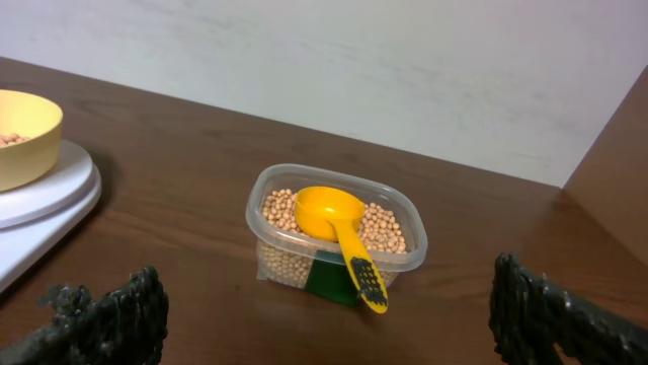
Question: How far would the fingers have to move in a straight line to touch the bright yellow plastic scoop?
1: 40.9 centimeters
2: 27.4 centimeters
3: 18.3 centimeters
Answer: 3: 18.3 centimeters

Question: How far would the fingers have to move in a straight line to touch the small round pale yellow bowl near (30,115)?
1: 54.3 centimeters
2: 35.5 centimeters
Answer: 2: 35.5 centimeters

Question: How far would the fingers have to move in a straight line to touch the white rectangular digital scale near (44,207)?
1: 27.9 centimeters
2: 9.1 centimeters
3: 15.9 centimeters
4: 48.8 centimeters
Answer: 1: 27.9 centimeters

